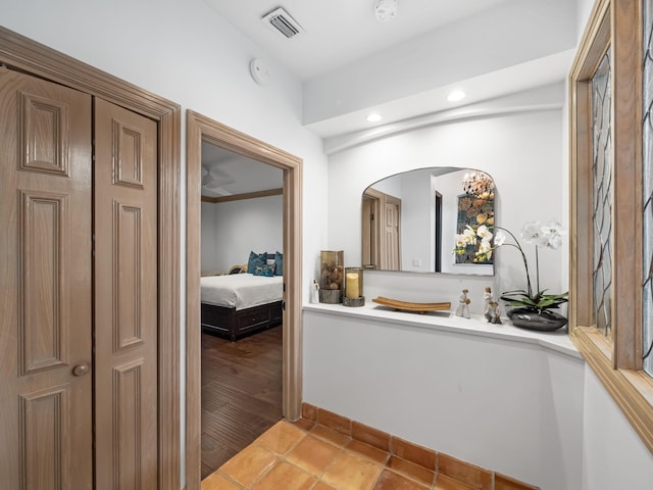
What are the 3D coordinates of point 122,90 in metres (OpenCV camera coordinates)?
(-0.88, -0.67, 1.24)

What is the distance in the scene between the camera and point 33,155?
1014 millimetres

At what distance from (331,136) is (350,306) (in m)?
1.49

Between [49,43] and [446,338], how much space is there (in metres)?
2.27

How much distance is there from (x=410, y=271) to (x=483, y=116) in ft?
3.87

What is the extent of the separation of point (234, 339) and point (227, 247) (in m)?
3.16

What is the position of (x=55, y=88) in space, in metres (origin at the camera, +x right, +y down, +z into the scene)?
(-1.01, -0.58, 1.07)

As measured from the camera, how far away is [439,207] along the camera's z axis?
2.11 meters

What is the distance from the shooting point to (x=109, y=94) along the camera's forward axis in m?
1.20

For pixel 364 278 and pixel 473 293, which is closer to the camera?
pixel 473 293

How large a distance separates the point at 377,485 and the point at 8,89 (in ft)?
7.97

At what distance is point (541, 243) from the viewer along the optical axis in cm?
156

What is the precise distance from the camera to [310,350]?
7.43 feet

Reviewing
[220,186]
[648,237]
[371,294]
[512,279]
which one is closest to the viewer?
[648,237]

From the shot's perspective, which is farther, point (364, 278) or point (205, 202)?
point (205, 202)

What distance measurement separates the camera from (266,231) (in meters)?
6.09

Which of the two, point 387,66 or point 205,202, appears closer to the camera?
point 387,66

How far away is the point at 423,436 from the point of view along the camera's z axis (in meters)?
1.79

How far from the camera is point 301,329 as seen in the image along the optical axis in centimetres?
228

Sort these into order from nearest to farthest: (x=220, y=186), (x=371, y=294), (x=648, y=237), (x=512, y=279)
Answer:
(x=648, y=237) < (x=512, y=279) < (x=371, y=294) < (x=220, y=186)

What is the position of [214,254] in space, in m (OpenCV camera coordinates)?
(-2.74, 0.24, 7.02)

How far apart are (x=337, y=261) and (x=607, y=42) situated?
1.90m

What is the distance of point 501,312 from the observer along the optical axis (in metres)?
1.89
